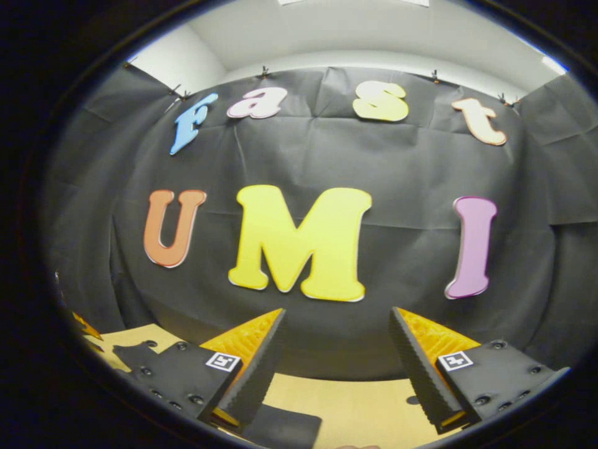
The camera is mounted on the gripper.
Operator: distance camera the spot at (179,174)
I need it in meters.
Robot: About 0.701 meters.
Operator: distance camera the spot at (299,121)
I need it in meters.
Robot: About 0.625 meters.
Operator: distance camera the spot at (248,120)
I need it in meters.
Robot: About 0.678 meters.
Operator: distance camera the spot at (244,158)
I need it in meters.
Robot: About 0.648 meters.
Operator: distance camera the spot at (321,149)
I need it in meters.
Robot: About 0.590 meters.
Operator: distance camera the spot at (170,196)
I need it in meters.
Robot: About 0.683 meters.
